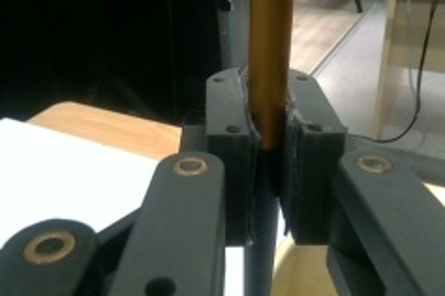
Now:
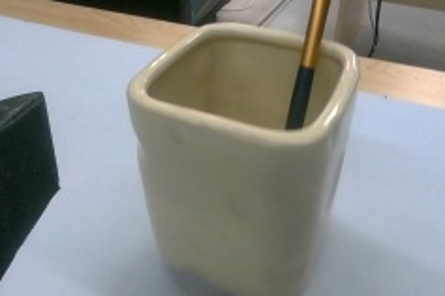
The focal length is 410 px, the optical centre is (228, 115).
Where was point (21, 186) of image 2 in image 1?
on the gripper
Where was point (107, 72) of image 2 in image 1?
hidden
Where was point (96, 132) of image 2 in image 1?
hidden
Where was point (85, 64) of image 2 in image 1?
hidden
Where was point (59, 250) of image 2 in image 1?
out of view
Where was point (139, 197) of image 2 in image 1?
out of view
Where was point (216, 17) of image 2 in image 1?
hidden
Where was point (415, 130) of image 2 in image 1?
out of view
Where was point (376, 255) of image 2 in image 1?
out of view
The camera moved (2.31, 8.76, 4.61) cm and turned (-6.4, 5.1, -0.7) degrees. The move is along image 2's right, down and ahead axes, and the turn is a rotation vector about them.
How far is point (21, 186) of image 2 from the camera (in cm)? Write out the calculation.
In image 1: it moves with the camera, so can't triangulate
Depth by eye ≈ 7.5 cm
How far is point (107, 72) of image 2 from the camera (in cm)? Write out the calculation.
In image 1: hidden, so can't triangulate
Depth by eye ≈ 38.2 cm
